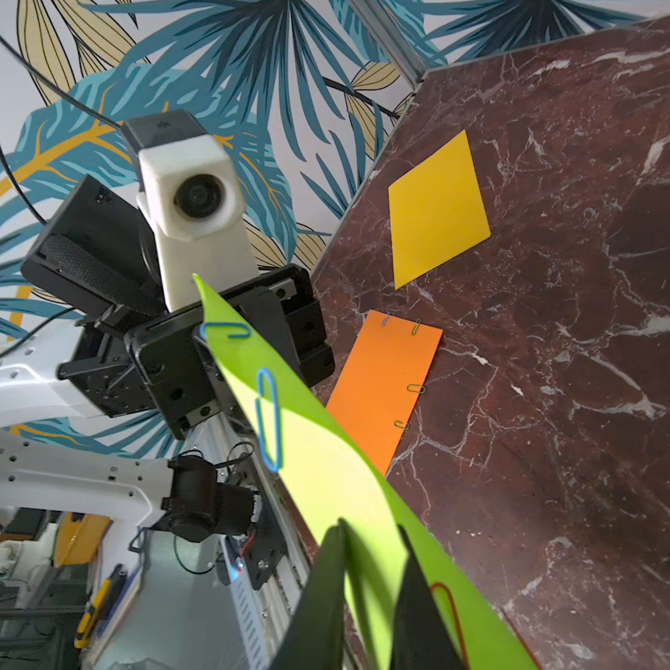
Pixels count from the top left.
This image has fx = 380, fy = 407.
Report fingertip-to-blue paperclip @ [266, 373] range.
51 mm
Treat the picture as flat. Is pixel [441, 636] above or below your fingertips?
below
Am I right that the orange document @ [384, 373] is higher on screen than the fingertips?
yes
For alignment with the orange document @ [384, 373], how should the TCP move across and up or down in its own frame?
26 mm right and 181 mm down
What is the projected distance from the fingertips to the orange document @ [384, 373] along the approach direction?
359 mm
